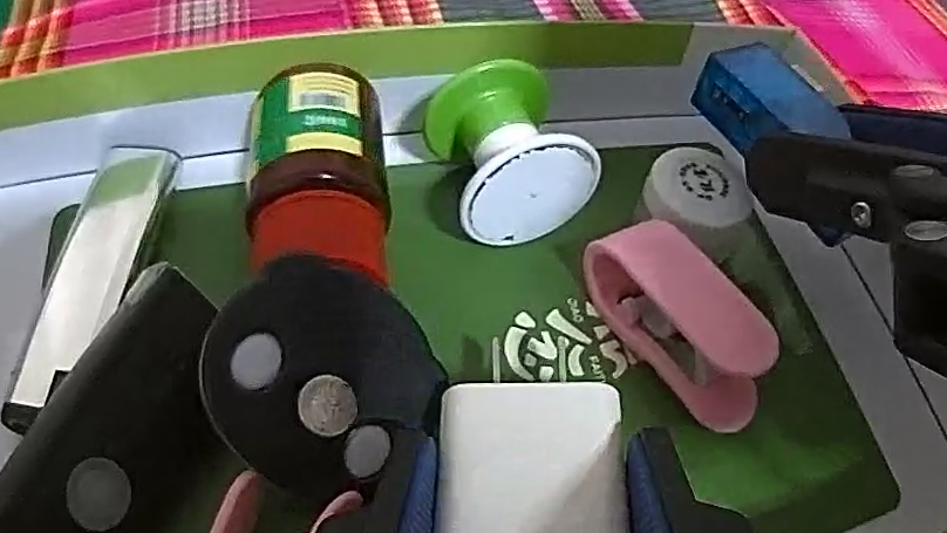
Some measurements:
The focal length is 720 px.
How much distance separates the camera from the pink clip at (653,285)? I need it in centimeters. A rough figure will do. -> 14 centimeters
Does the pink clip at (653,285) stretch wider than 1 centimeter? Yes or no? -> yes
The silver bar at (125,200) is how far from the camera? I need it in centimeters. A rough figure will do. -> 15 centimeters
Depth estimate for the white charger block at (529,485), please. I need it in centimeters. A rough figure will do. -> 11 centimeters
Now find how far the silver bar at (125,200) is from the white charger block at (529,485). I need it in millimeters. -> 113 millimeters
